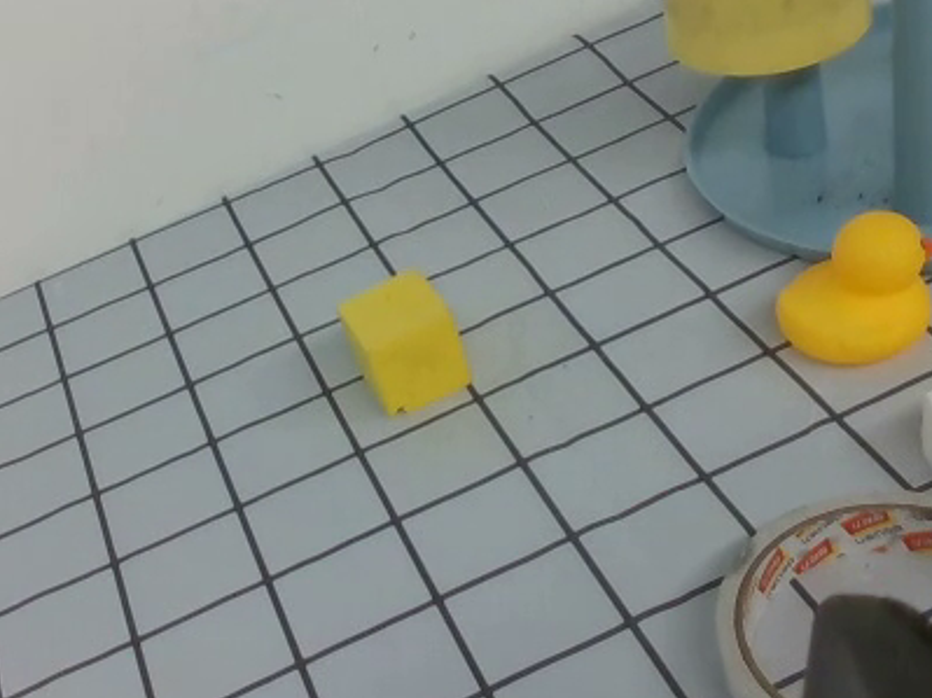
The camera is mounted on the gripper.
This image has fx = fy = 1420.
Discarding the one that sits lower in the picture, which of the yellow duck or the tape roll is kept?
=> the yellow duck
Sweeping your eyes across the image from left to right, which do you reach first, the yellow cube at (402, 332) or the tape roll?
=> the yellow cube
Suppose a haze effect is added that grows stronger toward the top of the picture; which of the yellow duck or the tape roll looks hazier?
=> the yellow duck
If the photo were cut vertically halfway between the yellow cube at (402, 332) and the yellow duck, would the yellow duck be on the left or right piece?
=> right
